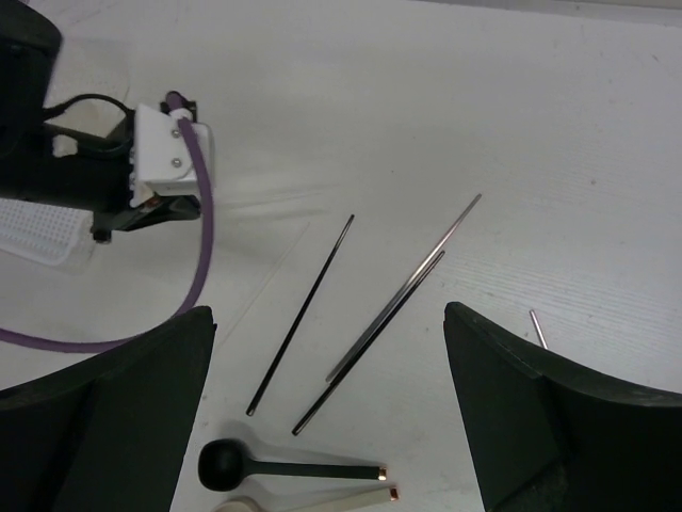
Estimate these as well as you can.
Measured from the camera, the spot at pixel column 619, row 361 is 350 mm away.
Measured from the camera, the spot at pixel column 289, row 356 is 424 mm away.
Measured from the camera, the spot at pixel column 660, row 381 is 340 mm away.
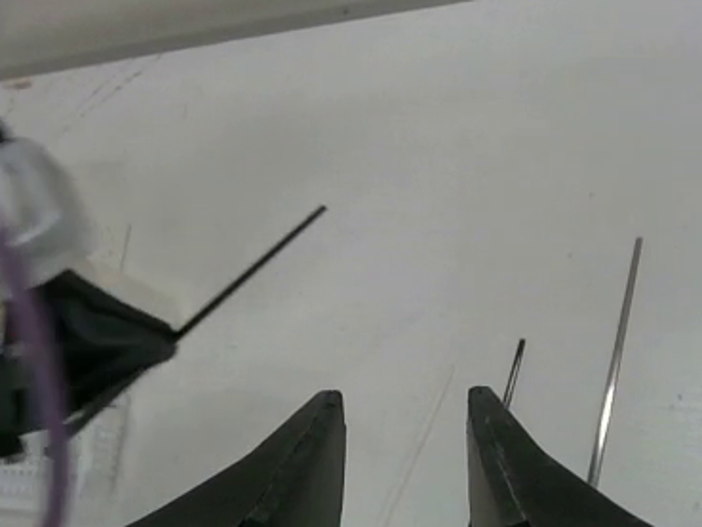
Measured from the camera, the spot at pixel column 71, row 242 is 276 mm away.
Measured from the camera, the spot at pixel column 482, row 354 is 463 mm away.
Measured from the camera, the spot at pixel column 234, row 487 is 95 mm away.
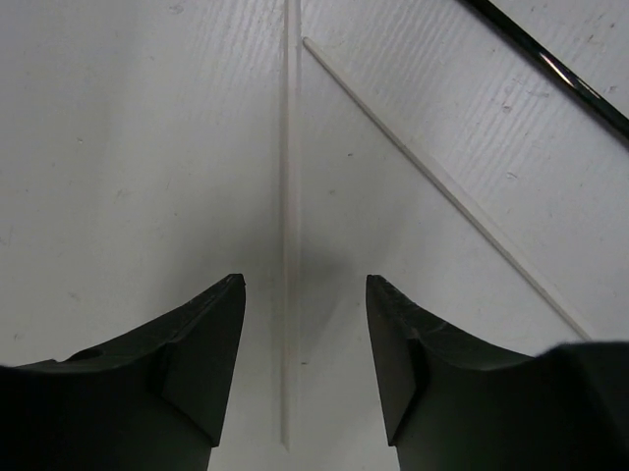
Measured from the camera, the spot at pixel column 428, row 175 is 145 mm away.
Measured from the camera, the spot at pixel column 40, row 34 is 122 mm away.
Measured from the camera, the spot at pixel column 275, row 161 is 141 mm away.
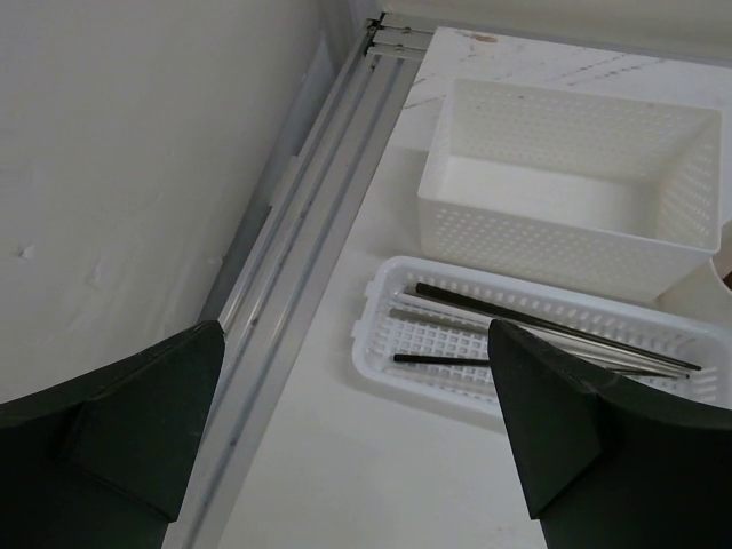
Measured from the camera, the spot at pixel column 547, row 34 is 509 mm away.
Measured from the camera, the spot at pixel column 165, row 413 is 110 mm away.
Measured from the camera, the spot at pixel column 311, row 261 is 449 mm away.
